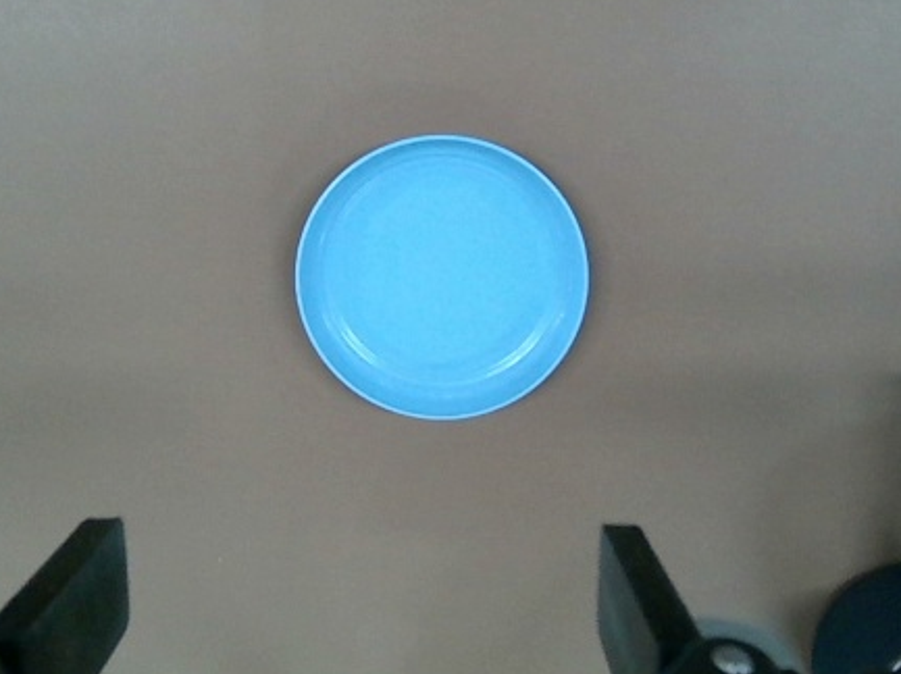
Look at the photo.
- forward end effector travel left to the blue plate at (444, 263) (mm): 403
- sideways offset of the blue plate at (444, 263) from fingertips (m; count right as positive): 0.029
